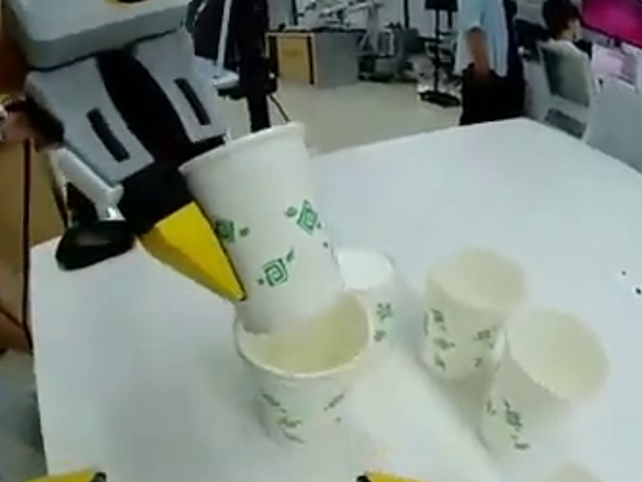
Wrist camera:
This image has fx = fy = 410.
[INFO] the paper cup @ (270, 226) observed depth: 161 mm.
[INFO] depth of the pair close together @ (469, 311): 242 mm.
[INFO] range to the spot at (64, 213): 1662 mm.
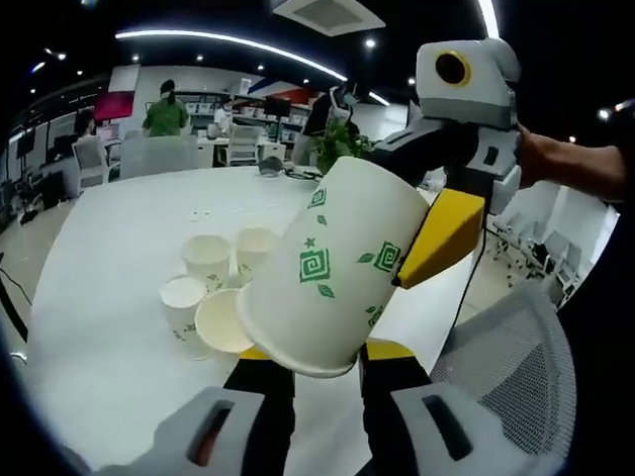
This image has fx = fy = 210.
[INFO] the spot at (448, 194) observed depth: 76 mm.
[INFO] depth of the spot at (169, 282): 192 mm.
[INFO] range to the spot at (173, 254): 361 mm.
